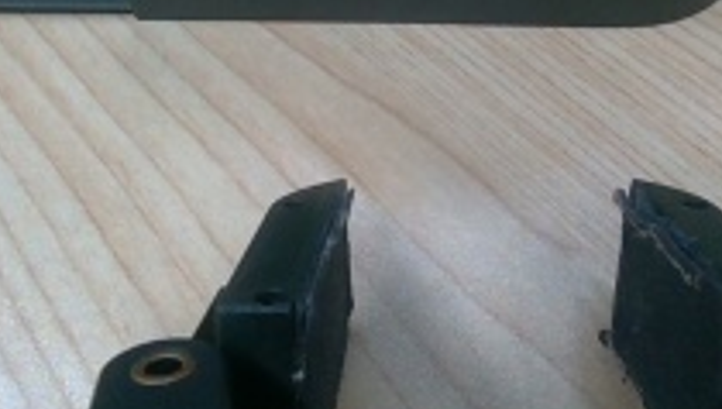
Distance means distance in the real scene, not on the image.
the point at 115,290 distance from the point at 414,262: 47mm
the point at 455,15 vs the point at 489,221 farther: The point at 455,15
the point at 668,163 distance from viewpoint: 122mm
